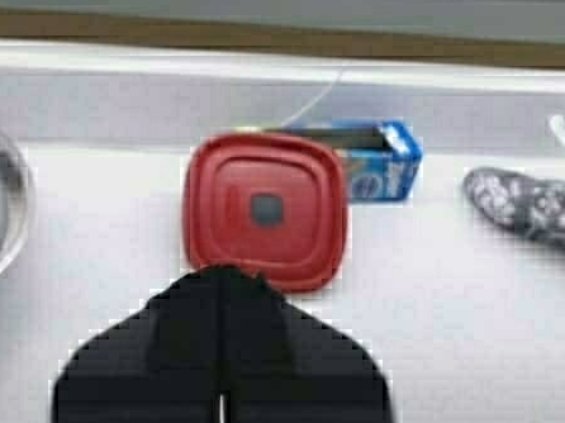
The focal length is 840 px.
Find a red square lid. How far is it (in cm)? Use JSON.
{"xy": [265, 212], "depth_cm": 69.8}
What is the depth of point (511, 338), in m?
0.690
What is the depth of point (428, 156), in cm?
84.3
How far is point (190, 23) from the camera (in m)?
0.374
